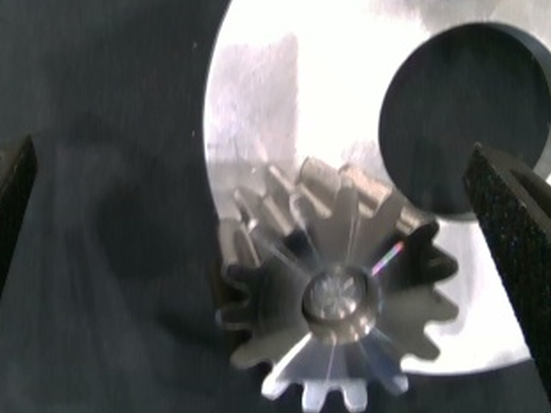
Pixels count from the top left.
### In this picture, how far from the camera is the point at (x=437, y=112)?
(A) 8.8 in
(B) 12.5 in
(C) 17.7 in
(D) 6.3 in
D

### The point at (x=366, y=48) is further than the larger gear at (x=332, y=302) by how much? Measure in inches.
1.1 in

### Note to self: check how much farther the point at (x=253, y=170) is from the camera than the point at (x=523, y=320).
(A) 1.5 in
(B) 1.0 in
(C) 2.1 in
A

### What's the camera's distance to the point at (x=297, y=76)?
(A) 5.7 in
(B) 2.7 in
A

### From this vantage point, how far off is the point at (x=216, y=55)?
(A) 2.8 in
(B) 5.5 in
B

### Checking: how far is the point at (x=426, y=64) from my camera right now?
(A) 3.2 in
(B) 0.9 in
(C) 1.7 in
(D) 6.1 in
D

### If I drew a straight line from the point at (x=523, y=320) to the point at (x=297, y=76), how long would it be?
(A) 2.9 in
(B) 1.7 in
A

